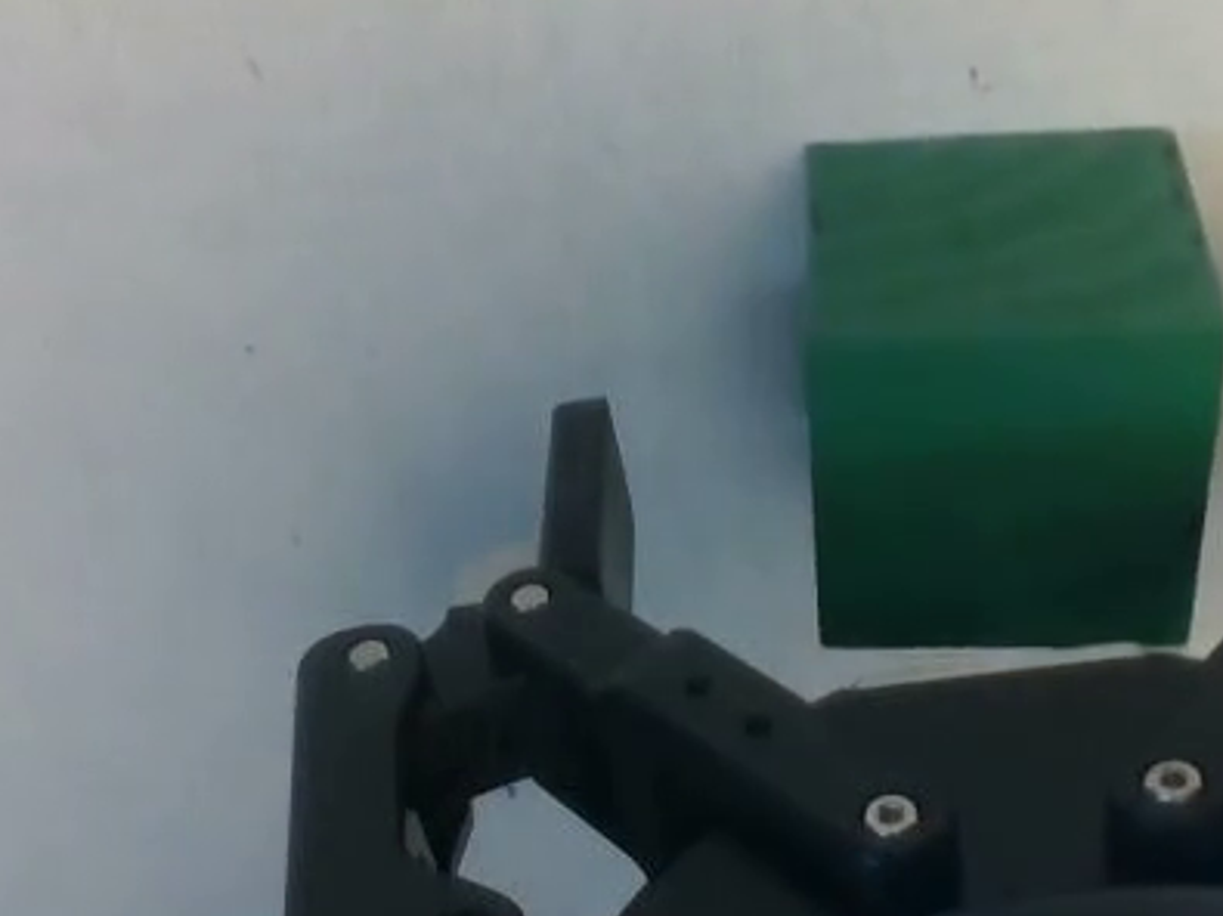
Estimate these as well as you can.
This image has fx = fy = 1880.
Input: What's the green block at 1014,314's width? (in cm)
Output: 4.6
Input: How far is the green block at 1014,314 from me, looking through this camera? (in cm)
Output: 21.4
Input: wondering how long the green block at 1014,314 is
(in cm)
Output: 6.8
